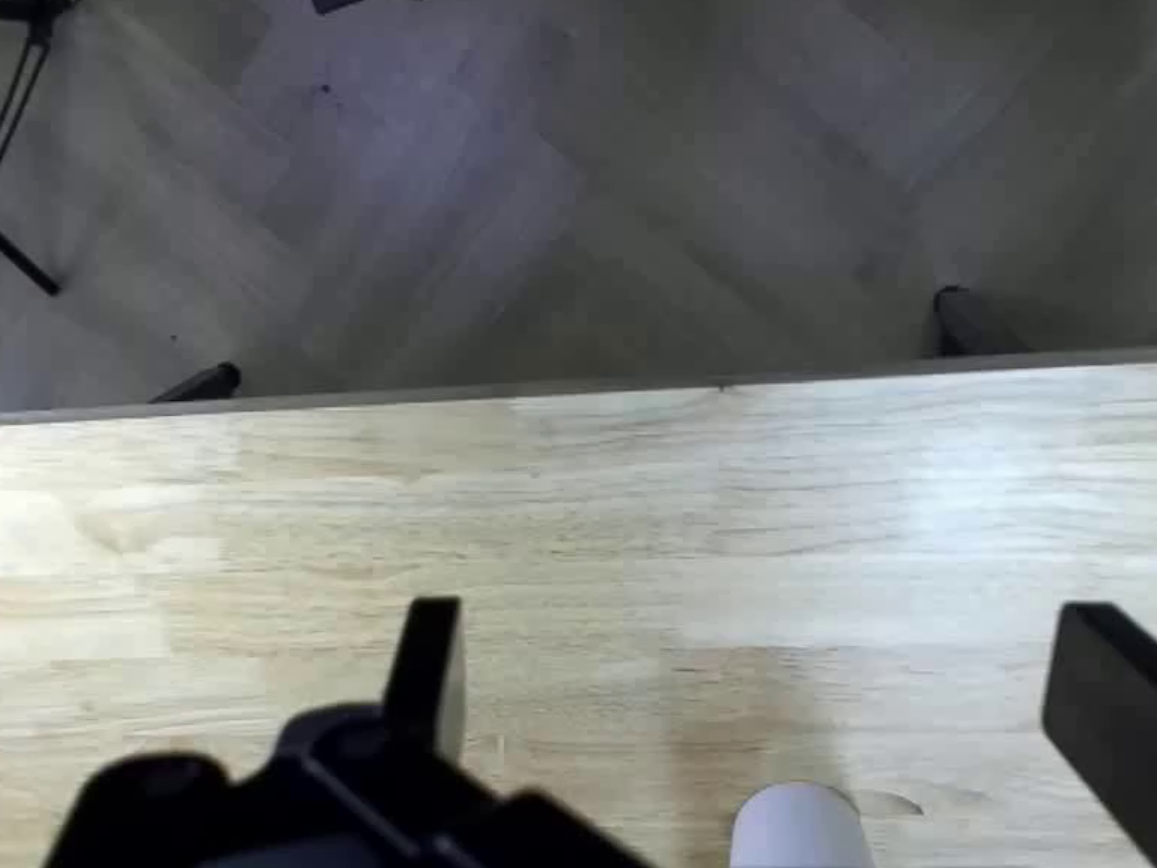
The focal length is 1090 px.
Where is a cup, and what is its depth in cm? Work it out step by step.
Location: (798, 831)
Endpoints: (732, 828), (862, 828)
Size in pixels = 862 − 732 = 130 px
True size ≈ 6.6 cm
Depth = focal length × true size ÷ size in pixels = 1090 × 6.6 ÷ 130 = 55.3 cm
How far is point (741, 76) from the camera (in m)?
1.241
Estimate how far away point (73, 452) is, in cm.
57.6
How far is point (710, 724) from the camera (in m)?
0.580
